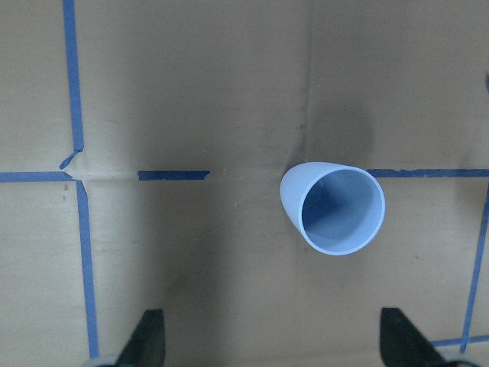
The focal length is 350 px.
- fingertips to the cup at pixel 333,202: 0.083 m to the right, 0.014 m up and 0.230 m forward
